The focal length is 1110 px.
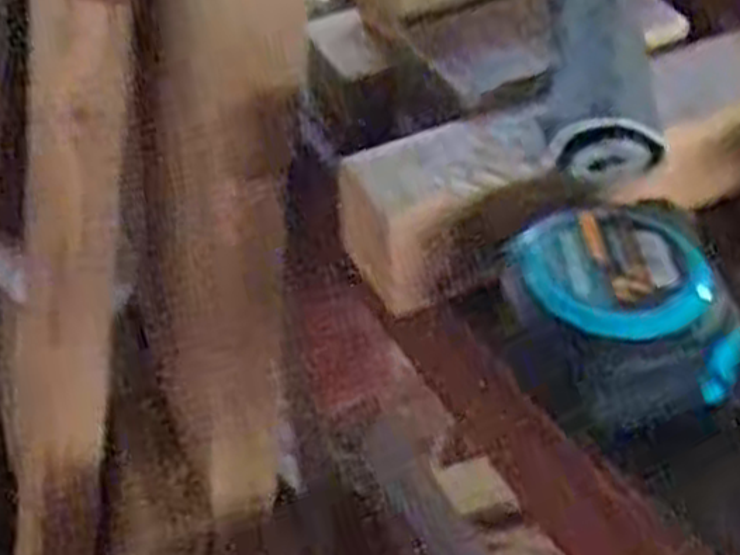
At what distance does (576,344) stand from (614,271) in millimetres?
27

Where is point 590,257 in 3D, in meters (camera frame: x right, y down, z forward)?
(0.071, -0.006, 0.358)

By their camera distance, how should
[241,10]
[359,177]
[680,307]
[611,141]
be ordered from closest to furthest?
[680,307], [611,141], [359,177], [241,10]

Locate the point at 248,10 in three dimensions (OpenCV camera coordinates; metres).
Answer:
(-0.051, -0.113, 0.468)

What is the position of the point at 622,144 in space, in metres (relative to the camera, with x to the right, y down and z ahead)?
(0.088, -0.046, 0.385)

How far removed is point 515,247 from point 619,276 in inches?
1.49

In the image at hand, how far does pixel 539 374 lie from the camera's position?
37.2 cm

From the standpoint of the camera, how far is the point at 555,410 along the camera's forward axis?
0.38 m

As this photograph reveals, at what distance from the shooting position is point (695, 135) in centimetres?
42.1

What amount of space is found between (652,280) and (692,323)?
0.02 m

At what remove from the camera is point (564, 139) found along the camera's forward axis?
1.283 feet

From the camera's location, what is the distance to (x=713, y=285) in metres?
0.35

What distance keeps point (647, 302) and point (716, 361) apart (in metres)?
0.03

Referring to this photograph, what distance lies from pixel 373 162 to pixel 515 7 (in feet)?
0.34

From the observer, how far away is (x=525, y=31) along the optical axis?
0.45 meters

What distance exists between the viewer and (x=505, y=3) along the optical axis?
0.47 meters

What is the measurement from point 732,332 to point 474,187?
0.333 ft

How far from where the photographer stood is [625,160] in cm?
38.9

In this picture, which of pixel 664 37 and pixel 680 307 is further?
pixel 664 37

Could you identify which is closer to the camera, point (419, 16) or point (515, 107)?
point (515, 107)

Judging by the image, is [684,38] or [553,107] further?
[684,38]

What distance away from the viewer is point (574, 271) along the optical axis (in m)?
0.36

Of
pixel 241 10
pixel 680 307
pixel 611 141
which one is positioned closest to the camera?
pixel 680 307
